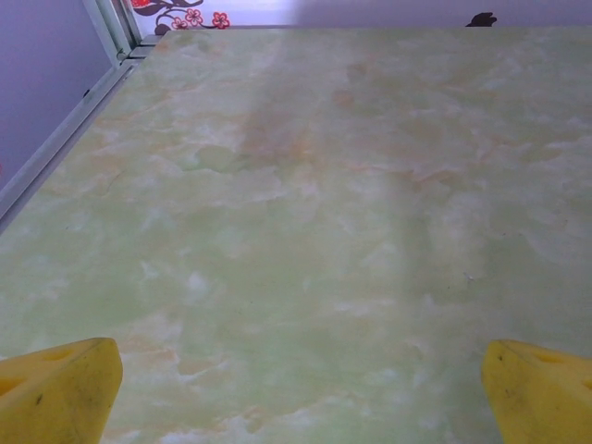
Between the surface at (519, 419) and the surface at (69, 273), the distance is 210 millimeters.
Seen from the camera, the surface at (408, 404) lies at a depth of 145 millimeters.
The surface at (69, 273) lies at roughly 197 millimeters from the camera.
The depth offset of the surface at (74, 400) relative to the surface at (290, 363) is -81 millimeters.
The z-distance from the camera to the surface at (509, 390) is 84 millimeters.
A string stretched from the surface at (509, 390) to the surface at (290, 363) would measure 94 millimeters.
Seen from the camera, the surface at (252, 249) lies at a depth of 200 millimeters.
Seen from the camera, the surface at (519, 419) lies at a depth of 80 millimeters.
